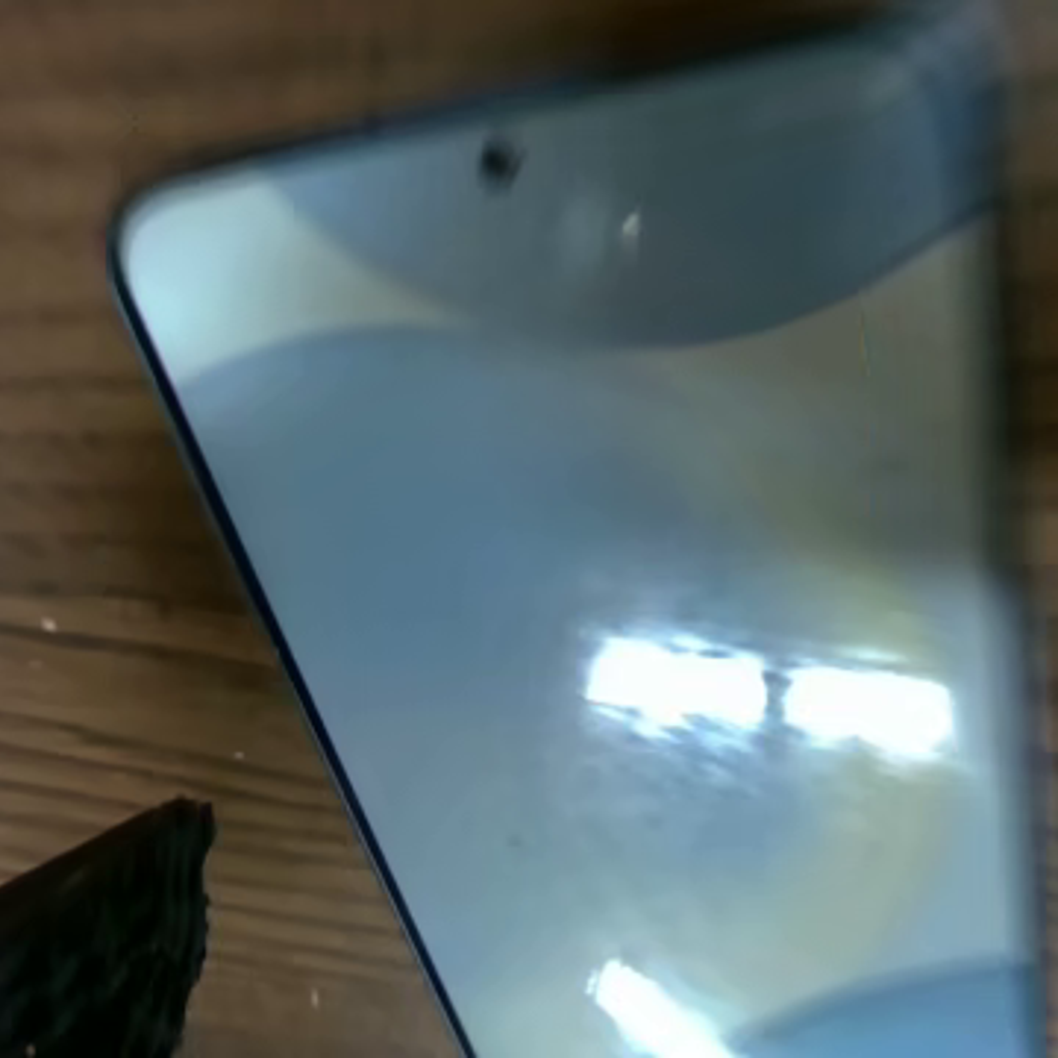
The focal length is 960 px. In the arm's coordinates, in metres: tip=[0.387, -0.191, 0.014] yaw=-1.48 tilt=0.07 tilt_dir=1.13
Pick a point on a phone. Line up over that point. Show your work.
Phone: pixel (568, 327)
Spot straight below the gripper: (674, 748)
Error right in the image ≈ -0.010 m
Error up in the image ≈ 0.050 m
Image right, in the arm's axes = (cos(yaw), sin(yaw)) = (cos(-1.48), sin(-1.48)) = (0.091, -0.996)
Image up, in the arm's axes = (-sin(yaw), cos(yaw)) = (0.996, 0.091)
Move = error right × image right + error up × image up = -0.010 × (0.091, -0.996) + 0.050 × (0.996, 0.091) = (0.049, 0.015) m
Goal = tip + move = (0.387, -0.191) + (0.049, 0.015) = (0.436, -0.176) m
Distance to move = √(0.049² + 0.015²) = 0.051 m
Lined up to begin with (within 0.02 m)? 0.051 ≥ 0.02, so no
